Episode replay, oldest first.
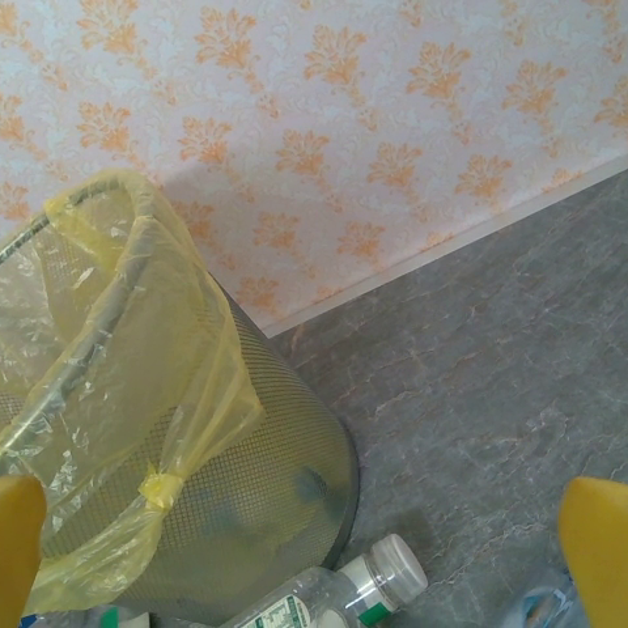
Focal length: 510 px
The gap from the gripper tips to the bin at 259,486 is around 23.9 centimeters.
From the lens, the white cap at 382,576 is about 33.2 centimeters away.
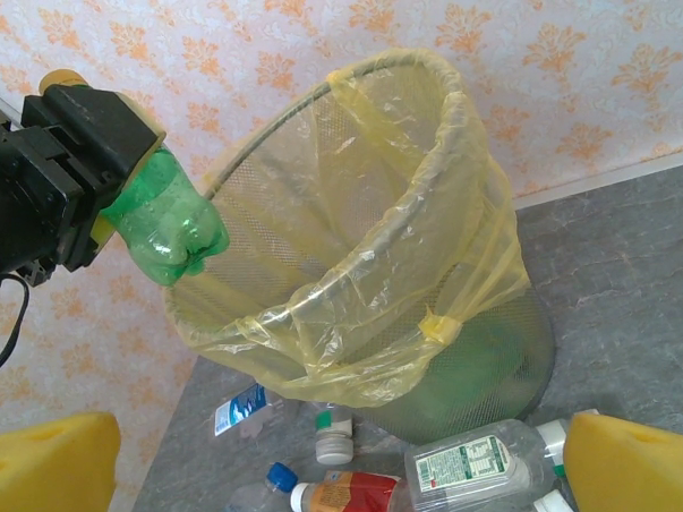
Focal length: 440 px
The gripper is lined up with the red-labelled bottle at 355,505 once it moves 1.1 centimeters to the right and 28.5 centimeters down.
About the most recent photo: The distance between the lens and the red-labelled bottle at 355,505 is 38.8 centimeters.
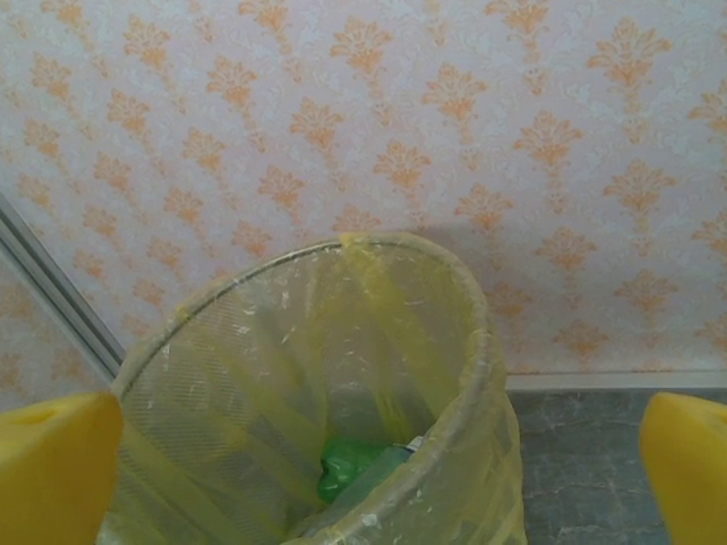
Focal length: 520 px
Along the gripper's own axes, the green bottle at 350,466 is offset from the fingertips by 3.0 centimeters to the left, 34.7 centimeters down and 26.8 centimeters forward.
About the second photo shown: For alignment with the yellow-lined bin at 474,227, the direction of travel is right.
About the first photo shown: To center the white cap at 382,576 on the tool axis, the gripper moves 5.2 centimeters to the right and 22.9 centimeters down.
